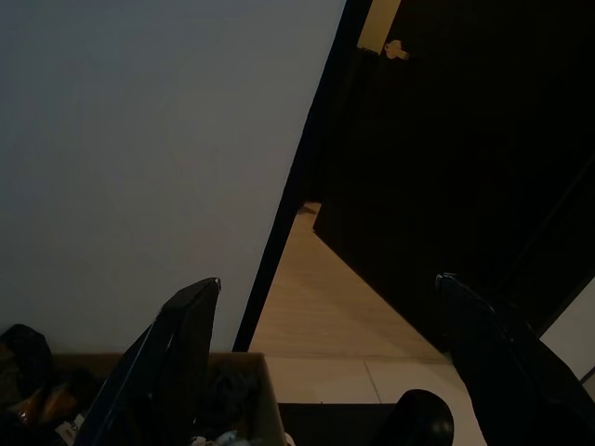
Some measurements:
| closer one (the surface at 141,13, the surface at 482,348) | the surface at 482,348 |
| 3D distance between the surface at 365,400 and the surface at 55,117 | 85.7 cm |
| depth reading for the surface at 151,374 | 7.1 cm |
| closer one (the surface at 176,258, the surface at 55,117) | the surface at 55,117 |
| farther from camera (the surface at 60,163 vs the surface at 365,400) | the surface at 365,400 |
| 3D distance between the surface at 151,374 and the surface at 176,258 | 53.4 cm |
